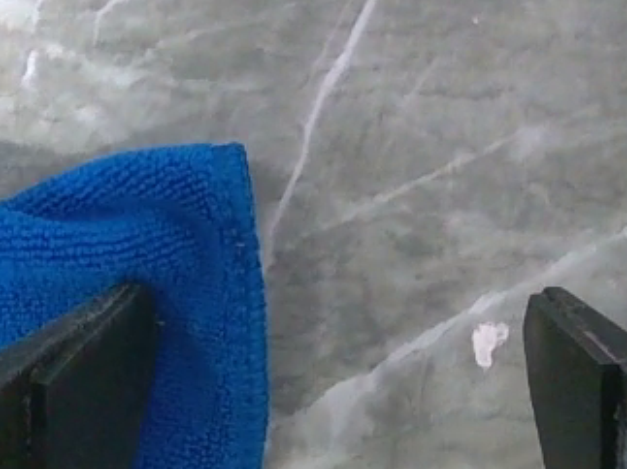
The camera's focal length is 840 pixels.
Input: how far away is pixel x=88, y=169 from pixel x=140, y=92
In millimetres, please. Leave out the unit.
Output: 17
Input: quick q: pixel x=84, y=456 farther from cam than pixel x=88, y=169?
Output: no
Input: what is distance between pixel x=297, y=380 and pixel x=431, y=376
In millimetres, please. Leave out the unit.
Output: 27
Input: Distance of pixel x=140, y=92 from the lens, in millimetres? Leave out the unit.
Output: 154
